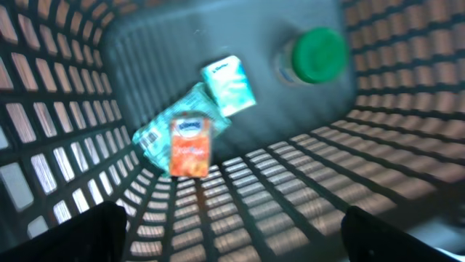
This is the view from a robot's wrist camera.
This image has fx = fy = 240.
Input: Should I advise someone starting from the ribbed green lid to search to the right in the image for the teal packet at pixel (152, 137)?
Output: no
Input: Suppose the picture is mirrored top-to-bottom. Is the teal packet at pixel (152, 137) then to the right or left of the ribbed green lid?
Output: left
